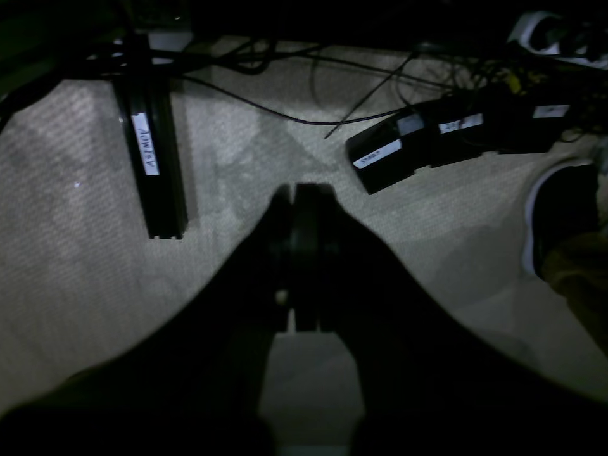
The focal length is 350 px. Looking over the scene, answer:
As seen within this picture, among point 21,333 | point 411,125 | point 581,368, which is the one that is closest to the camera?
point 411,125

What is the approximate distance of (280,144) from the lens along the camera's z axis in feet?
1.853

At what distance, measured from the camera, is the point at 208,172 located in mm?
586

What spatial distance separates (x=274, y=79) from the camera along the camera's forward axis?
51.0 centimetres

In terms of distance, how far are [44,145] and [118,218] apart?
148mm

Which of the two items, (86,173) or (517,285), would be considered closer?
(86,173)

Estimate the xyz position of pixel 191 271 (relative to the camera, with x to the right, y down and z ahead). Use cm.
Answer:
(-21.8, 8.5, 70.1)

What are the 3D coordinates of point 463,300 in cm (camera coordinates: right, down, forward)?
(39.1, 17.8, 82.0)

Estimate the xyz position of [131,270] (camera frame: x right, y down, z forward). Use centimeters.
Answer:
(-32.6, 8.1, 68.9)

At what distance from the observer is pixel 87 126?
1.747ft

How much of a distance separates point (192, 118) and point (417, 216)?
0.431 metres

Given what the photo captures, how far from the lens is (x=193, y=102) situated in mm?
523

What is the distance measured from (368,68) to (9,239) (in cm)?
66.1

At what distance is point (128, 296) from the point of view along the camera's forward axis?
0.729 metres

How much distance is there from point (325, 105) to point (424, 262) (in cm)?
40.3

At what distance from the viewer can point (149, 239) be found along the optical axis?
65.1 centimetres

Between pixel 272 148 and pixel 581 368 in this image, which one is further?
pixel 581 368

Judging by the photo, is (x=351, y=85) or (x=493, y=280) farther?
(x=493, y=280)

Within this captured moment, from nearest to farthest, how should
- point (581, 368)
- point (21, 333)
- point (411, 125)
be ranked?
point (411, 125)
point (21, 333)
point (581, 368)

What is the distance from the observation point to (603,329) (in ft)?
1.685

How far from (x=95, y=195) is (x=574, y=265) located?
32.77 inches

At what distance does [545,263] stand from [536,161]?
0.656 feet

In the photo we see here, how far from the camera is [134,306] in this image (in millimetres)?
745
